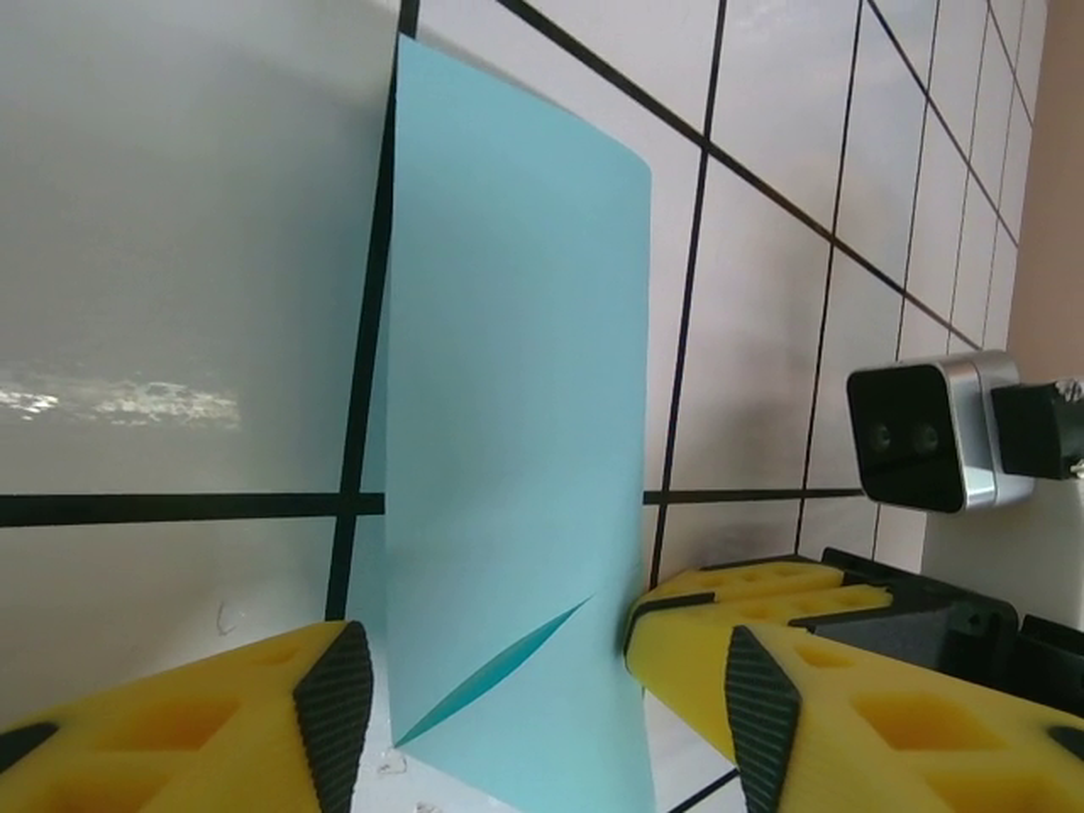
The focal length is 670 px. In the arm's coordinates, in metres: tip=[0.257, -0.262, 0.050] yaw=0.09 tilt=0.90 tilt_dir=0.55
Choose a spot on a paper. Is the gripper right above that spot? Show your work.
Paper: pixel (517, 304)
Where the gripper would land: (378, 583)
Offset right in the image: about 0.035 m
Offset up in the image: about 0.051 m
Image right, in the arm's axes = (cos(yaw), sin(yaw)) = (cos(0.09), sin(0.09)) = (0.996, 0.090)
Image up, in the arm's axes = (-sin(yaw), cos(yaw)) = (-0.090, 0.996)
Move = offset right * image right + offset up * image up = 0.035 * (0.996, 0.090) + 0.051 * (-0.090, 0.996) = (0.030, 0.054) m
New position = tip + move = (0.257, -0.262) + (0.030, 0.054) = (0.287, -0.208) m
Length of the move = sqrt(0.030^2 + 0.054^2) = 0.062 m
Lined up (within 0.02 m)? 0.062 >= 0.02, so no
